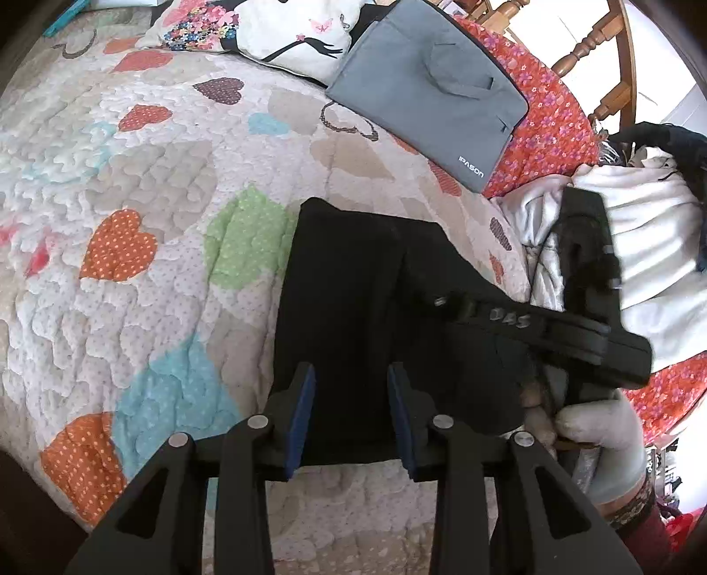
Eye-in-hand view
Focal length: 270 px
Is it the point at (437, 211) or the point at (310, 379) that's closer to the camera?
The point at (310, 379).

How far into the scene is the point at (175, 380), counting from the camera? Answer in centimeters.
11.5 cm.

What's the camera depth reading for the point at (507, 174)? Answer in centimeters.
58.4 cm.

